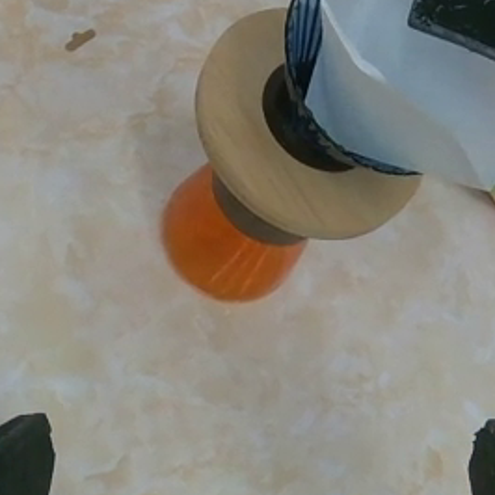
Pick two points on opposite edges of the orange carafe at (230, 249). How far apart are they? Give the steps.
Physical size ≈ 8.4 cm
Opposite edges: (169, 201), (277, 286)
Size in pixels = √((277 − 169)² + (286 − 201)²) = 137 px
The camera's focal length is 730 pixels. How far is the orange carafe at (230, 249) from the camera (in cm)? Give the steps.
Distance from the camera = focal length × physical size ÷ size in pixels = 730 × 8.4 ÷ 137 = 44.8 cm
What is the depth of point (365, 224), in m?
0.341
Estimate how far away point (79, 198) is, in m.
0.445
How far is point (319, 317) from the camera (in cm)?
48.4
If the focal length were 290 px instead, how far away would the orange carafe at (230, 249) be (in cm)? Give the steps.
Distance from the camera = focal length × physical size ÷ size in pixels = 290 × 8.4 ÷ 137 = 17.8 cm
